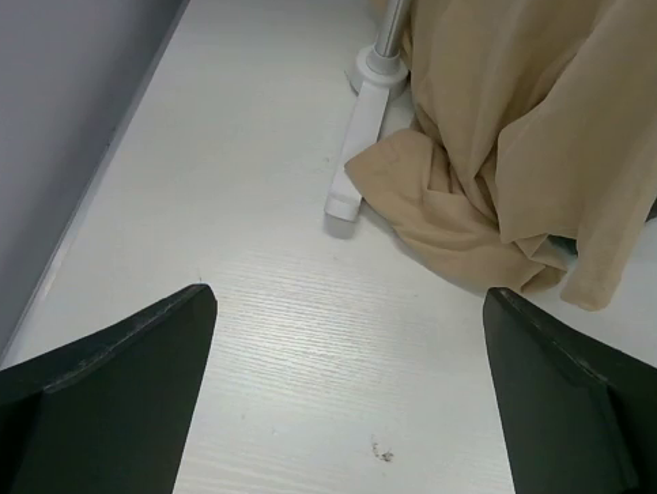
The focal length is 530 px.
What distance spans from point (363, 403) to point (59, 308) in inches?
9.95

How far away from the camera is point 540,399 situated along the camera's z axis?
3.83 inches

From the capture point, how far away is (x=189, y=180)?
49.6 cm

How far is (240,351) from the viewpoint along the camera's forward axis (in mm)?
423

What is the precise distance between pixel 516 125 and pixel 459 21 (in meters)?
0.113

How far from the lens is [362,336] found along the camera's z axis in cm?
43.0

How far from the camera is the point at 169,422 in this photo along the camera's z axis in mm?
120

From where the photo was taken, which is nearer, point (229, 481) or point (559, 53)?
point (559, 53)

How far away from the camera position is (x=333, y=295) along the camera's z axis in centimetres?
44.7

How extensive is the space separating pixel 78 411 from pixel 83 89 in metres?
0.480

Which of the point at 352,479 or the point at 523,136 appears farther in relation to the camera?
the point at 352,479

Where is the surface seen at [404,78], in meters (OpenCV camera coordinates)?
(0.077, -0.170, 0.527)

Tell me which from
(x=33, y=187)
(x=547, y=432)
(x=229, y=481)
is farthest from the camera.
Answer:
(x=33, y=187)

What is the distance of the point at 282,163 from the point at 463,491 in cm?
31.8

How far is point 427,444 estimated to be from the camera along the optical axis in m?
0.393

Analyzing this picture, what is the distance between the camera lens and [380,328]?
0.434m

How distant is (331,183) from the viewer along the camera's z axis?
0.500m

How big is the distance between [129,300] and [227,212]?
10.9 cm

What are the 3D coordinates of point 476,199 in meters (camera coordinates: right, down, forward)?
(0.119, -0.038, 0.417)

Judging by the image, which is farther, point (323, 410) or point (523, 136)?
point (323, 410)

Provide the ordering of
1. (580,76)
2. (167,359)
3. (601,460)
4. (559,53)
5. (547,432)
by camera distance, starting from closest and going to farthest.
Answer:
(601,460) → (547,432) → (167,359) → (580,76) → (559,53)

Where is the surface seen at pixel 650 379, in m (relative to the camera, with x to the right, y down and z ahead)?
(0.049, 0.020, 0.078)

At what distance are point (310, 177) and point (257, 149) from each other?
0.198 ft
